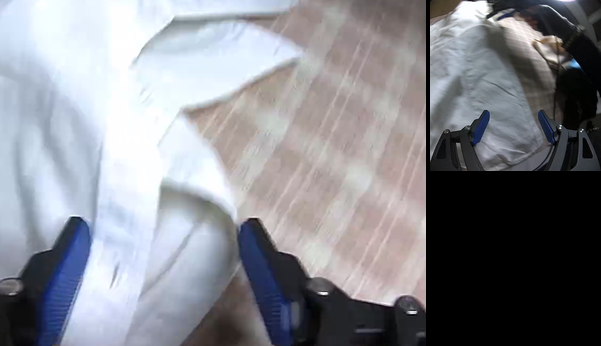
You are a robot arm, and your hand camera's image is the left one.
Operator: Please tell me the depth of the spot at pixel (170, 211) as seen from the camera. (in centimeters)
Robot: The spot at pixel (170, 211) sits about 14.1 centimeters away.
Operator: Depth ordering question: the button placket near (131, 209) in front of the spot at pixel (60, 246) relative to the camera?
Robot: nope
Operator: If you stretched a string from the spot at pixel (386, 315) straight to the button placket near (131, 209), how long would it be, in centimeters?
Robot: 10.2 centimeters or so.
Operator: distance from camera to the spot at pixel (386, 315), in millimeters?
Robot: I'd estimate 78 millimeters.
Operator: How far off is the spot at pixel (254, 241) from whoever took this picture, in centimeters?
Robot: The spot at pixel (254, 241) sits about 11.0 centimeters away.
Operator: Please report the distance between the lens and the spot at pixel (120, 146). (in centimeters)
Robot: Close to 13.2 centimeters.
